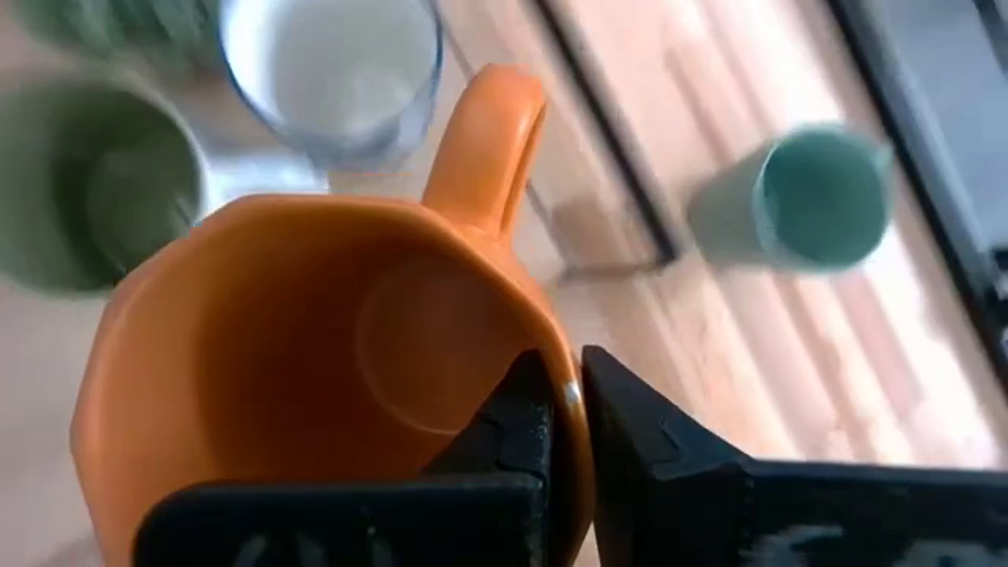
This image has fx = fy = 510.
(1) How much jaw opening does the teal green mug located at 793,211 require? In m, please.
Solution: 0.080 m.
